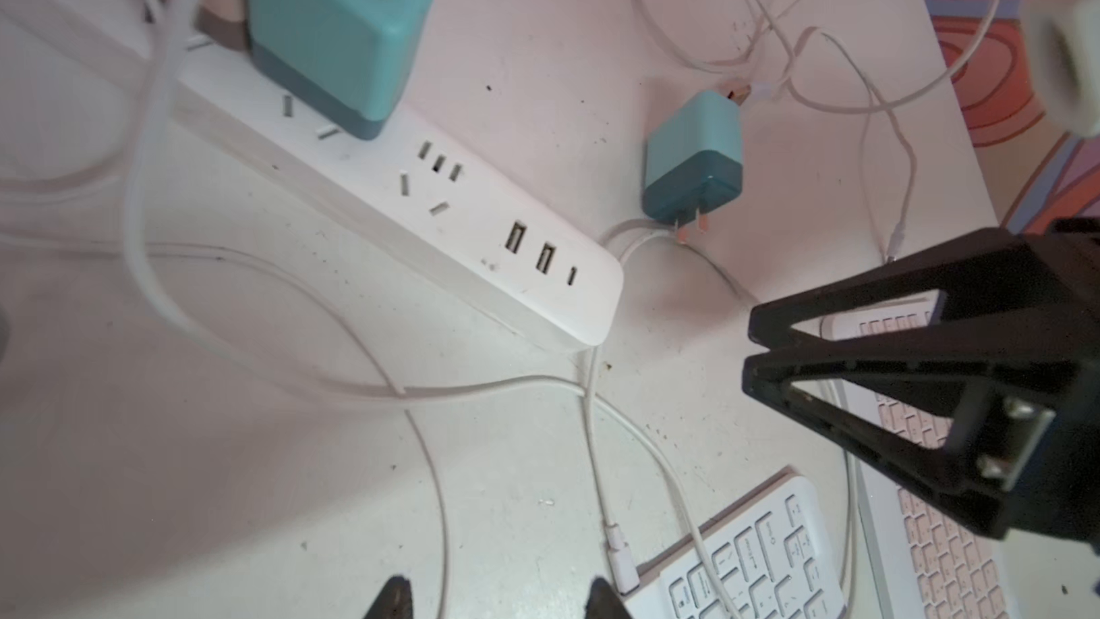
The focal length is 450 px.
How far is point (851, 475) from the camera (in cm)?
27.1
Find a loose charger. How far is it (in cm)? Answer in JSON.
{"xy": [694, 159], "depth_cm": 20.5}
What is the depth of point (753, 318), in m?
0.198
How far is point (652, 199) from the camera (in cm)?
22.7
